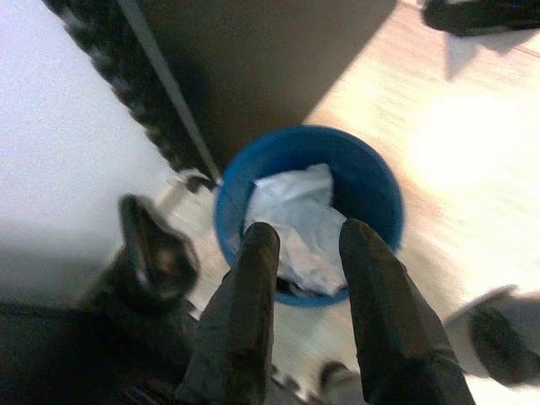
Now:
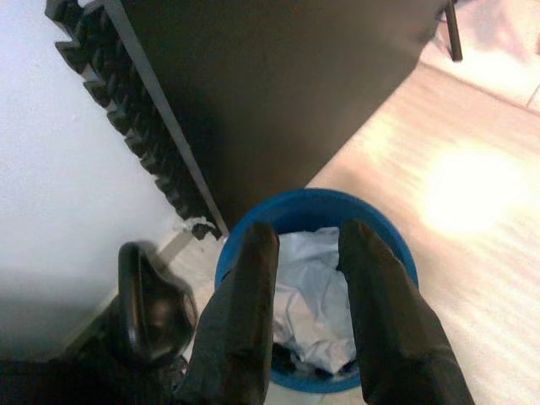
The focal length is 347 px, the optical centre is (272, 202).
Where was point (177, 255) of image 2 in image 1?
[174, 208]
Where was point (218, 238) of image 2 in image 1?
[211, 189]
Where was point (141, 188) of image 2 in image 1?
[132, 140]
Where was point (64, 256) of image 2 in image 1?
[66, 210]
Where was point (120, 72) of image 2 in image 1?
[101, 14]
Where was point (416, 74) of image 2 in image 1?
[396, 15]
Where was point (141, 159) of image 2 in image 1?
[130, 109]
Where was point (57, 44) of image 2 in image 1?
out of view
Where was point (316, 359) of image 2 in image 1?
[313, 284]
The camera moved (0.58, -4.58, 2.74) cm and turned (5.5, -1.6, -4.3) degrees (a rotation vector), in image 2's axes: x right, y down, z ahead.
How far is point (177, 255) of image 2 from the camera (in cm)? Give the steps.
Same point in image 1: (174, 208)
Lens distortion: small
Without the rotation = (174, 208) rotated by (-5.5, 1.6, 4.3) degrees = (182, 234)
Shift in y = 234 − 255 = -21 px
Pixels from centre = 234 − 202 = 32 px
Depth = (focal length × move down − pixels from centre × move ahead) ÷ shift = (347 × (-4.58) − 32 × 2.74) ÷ (-21) = (-1589.26 − 87.68) ÷ (-21) = -1676.94 ÷ (-21) = 79.9 cm
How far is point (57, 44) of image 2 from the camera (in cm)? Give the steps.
Same point in image 1: out of view, so can't triangulate
Estimated depth ≈ 38.0 cm
